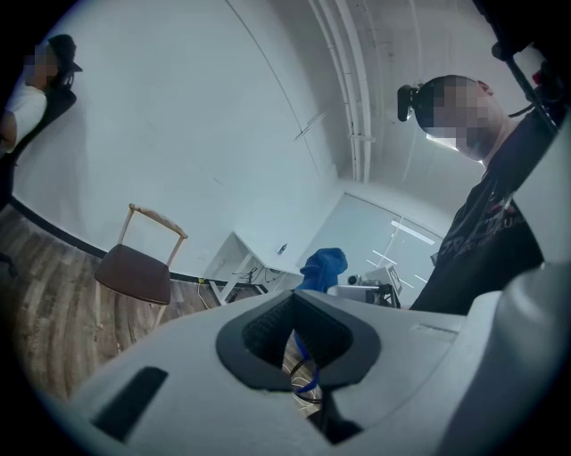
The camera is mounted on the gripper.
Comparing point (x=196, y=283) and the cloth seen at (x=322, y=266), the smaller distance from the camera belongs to the cloth seen at (x=322, y=266).
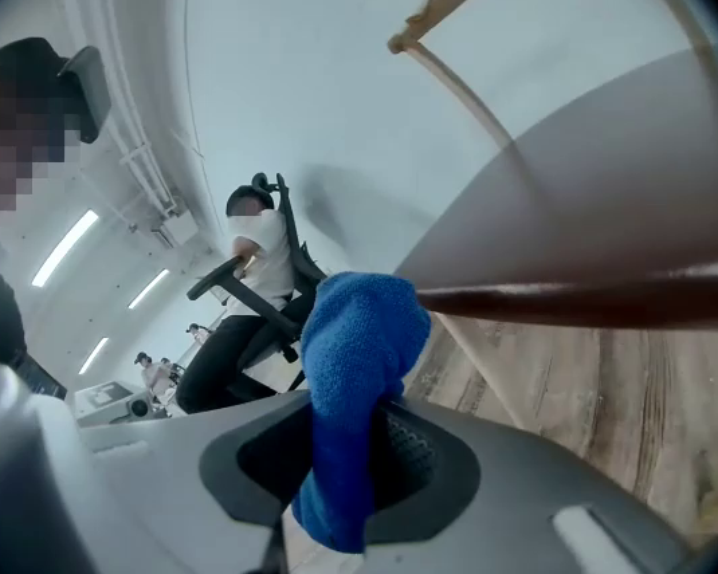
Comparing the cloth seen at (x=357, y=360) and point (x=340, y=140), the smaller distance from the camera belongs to the cloth seen at (x=357, y=360).
